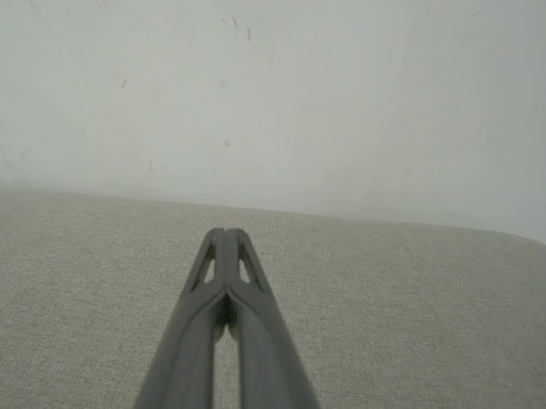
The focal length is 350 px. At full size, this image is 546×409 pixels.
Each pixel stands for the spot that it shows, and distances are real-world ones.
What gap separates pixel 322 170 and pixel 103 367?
0.401m

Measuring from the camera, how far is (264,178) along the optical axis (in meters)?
0.544

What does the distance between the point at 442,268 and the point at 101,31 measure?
50.1cm

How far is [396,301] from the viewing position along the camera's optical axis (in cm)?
30.5

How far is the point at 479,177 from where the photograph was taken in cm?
52.9

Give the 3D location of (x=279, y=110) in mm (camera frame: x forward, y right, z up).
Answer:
(486, 8, 132)

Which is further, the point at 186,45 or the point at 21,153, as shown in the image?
the point at 21,153

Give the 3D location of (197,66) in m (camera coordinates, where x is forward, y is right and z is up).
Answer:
(0.456, -0.104, 0.188)

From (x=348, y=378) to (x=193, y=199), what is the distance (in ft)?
1.313

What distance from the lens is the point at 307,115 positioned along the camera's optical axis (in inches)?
19.26

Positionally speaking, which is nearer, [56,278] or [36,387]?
[36,387]

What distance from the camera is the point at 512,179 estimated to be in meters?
0.529

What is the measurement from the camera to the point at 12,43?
1.451 ft

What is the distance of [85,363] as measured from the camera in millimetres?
211

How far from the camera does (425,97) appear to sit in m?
0.470

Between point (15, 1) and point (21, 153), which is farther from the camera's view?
point (21, 153)

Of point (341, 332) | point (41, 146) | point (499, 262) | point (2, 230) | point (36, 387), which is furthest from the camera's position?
point (41, 146)

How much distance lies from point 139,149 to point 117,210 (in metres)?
0.169

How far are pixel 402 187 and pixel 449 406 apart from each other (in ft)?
1.179

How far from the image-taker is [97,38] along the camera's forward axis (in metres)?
0.439

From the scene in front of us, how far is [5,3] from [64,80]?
12.4 centimetres

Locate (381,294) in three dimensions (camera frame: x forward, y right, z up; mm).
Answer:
(310, 91, -77)

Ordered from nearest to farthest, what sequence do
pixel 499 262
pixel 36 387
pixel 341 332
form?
1. pixel 36 387
2. pixel 341 332
3. pixel 499 262
